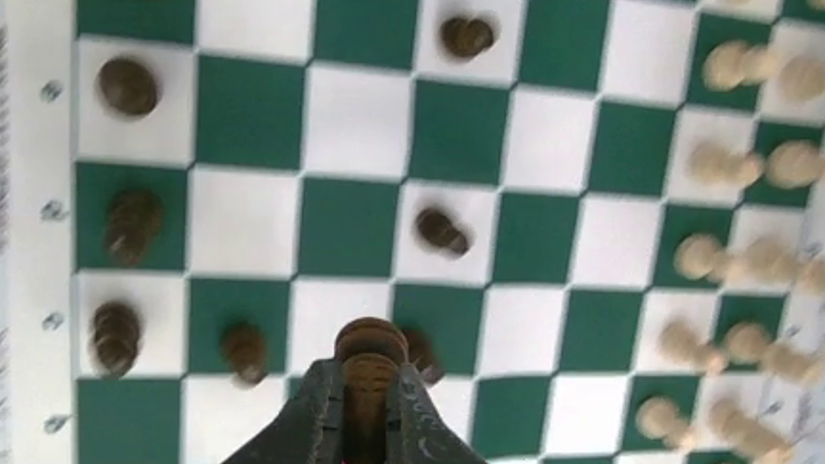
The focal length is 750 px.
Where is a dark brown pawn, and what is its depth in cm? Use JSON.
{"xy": [113, 325], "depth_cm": 23.3}
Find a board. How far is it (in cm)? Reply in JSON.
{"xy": [317, 115], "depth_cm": 25.4}
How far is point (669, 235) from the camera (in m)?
0.305
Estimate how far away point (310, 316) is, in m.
0.272
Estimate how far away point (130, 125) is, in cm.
24.0
